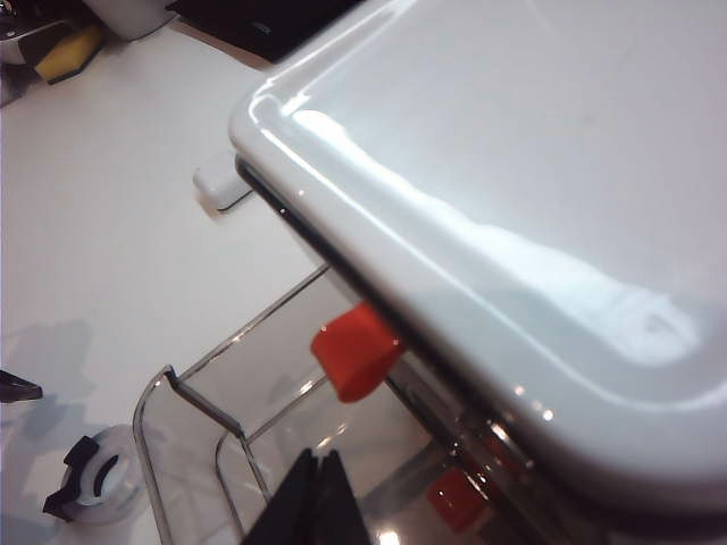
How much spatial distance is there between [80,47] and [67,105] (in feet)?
0.55

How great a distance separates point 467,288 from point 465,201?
0.056ft

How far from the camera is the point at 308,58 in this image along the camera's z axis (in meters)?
0.13

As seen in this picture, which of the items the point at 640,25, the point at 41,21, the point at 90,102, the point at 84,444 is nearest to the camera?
the point at 640,25

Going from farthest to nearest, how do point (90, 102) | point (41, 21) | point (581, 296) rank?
point (41, 21) > point (90, 102) > point (581, 296)

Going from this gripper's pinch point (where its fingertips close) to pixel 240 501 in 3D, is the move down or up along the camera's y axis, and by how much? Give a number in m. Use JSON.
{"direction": "down", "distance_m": 0.069}

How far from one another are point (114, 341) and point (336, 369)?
0.953 feet

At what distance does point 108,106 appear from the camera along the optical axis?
633mm

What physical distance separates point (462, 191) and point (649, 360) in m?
0.04

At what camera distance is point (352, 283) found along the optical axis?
0.09 metres

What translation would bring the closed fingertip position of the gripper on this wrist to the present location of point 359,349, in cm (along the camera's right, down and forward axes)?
(0.7, -2.1, 0.9)

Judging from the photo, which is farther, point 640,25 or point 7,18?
point 7,18

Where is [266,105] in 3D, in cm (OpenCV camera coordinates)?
(-2.5, -4.0, 12.6)

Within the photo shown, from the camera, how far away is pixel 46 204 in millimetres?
518

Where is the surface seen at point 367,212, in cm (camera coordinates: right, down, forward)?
(0.0, -1.0, 8.7)

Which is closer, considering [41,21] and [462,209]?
[462,209]

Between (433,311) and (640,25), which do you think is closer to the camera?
(433,311)

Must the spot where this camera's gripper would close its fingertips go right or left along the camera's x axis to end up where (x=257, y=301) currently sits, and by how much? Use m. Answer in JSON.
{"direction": "left", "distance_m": 0.061}

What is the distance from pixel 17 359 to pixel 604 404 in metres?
0.42

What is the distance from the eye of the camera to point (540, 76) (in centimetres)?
9.4

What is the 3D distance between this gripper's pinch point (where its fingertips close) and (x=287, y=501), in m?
0.01

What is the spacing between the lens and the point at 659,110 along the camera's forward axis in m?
0.08

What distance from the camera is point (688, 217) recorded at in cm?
6.3

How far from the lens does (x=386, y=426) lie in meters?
0.23

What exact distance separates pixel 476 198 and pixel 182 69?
0.64m

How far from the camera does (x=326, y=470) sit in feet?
0.29

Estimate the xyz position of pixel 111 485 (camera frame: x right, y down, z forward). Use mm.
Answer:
(-130, 108, 261)
